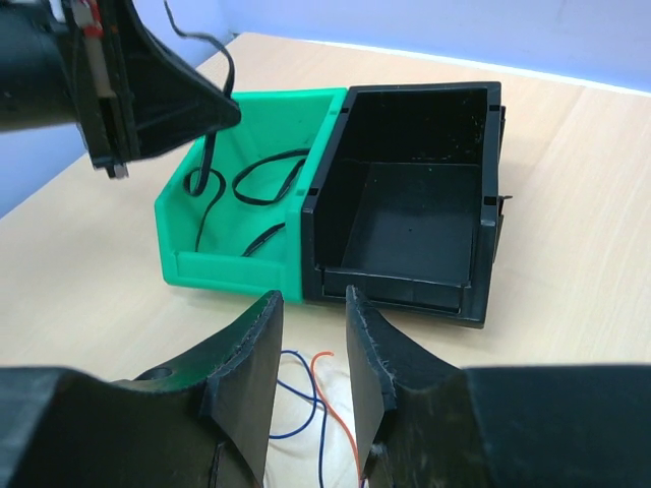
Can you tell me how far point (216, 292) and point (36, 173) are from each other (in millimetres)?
384

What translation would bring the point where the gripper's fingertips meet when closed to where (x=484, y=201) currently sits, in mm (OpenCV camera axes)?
(97, -45, 85)

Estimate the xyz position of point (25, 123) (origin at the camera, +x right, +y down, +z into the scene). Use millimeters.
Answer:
(-146, -60, 192)

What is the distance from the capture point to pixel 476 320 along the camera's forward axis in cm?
24.1

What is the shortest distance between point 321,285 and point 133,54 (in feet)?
0.561

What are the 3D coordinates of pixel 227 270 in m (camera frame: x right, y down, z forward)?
(-0.074, 0.018, 0.297)

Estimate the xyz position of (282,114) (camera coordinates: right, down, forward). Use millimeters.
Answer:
(-41, -121, 368)

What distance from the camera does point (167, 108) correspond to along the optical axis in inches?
9.26

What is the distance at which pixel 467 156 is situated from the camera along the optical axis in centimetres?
35.1

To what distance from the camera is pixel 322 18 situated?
54.9cm

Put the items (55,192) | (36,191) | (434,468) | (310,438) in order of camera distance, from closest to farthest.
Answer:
(434,468) → (310,438) → (55,192) → (36,191)

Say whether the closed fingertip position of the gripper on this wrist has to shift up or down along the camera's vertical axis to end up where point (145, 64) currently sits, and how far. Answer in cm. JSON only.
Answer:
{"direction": "up", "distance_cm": 11.5}

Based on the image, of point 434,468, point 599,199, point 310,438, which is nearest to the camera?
point 434,468

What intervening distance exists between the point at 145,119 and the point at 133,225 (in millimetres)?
218

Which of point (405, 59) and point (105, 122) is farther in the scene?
point (405, 59)

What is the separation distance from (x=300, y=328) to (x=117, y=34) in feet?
0.696

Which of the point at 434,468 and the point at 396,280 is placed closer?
the point at 434,468

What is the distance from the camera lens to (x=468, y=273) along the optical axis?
293 mm

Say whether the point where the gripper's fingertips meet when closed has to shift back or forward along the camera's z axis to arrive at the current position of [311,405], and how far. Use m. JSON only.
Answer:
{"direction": "forward", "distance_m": 0.115}

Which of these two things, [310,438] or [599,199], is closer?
[310,438]

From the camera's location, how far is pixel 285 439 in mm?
255

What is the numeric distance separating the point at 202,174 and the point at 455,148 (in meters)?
0.213

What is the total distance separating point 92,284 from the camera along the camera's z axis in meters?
0.378

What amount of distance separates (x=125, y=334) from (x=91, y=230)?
15.8 centimetres

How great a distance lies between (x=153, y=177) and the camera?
0.461m

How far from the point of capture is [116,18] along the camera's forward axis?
0.600 feet

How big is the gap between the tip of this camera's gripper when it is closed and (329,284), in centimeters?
12.2
